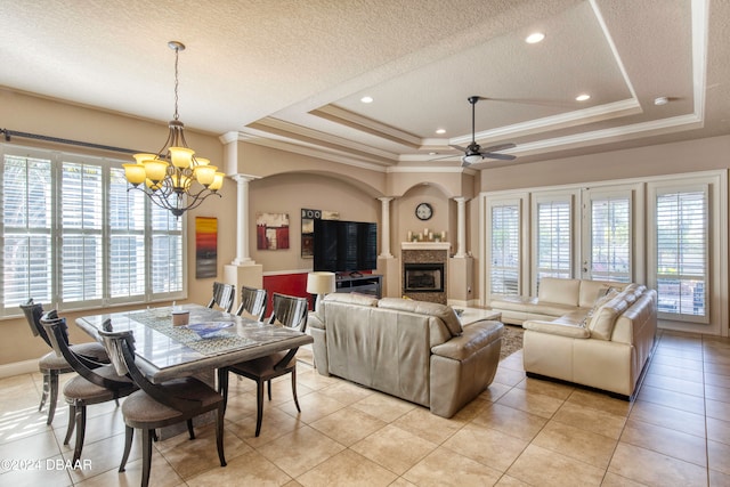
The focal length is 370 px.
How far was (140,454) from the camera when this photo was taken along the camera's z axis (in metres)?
2.52

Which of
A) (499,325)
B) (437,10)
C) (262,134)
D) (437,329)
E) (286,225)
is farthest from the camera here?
(286,225)

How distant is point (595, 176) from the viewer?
21.4 ft

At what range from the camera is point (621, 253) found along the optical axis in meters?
6.27

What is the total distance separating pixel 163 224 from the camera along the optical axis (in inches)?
193

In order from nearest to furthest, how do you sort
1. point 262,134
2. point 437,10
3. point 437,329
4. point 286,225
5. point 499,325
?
point 437,10, point 437,329, point 499,325, point 262,134, point 286,225

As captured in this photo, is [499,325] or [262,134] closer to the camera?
[499,325]

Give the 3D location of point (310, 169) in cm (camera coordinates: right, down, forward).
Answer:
(-93, -128, 636)

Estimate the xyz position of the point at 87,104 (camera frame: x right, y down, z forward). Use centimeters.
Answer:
(-319, -160, 425)

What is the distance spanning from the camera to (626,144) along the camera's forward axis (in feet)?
19.3

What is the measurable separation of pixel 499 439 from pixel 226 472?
189 cm

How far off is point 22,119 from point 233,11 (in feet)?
10.1

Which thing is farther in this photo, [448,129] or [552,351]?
[448,129]

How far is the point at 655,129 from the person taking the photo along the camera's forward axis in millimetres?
5285

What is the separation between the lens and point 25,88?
150 inches

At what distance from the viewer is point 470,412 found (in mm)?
3148

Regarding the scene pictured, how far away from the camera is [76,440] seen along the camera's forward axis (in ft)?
7.88

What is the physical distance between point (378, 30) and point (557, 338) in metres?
3.29

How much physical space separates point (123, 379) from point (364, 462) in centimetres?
173

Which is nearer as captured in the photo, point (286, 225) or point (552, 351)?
point (552, 351)

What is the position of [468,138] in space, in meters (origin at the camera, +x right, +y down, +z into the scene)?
(1.79, -1.82, 6.39)

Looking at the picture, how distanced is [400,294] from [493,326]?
179 inches

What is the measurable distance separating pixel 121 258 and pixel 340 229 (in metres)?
3.47
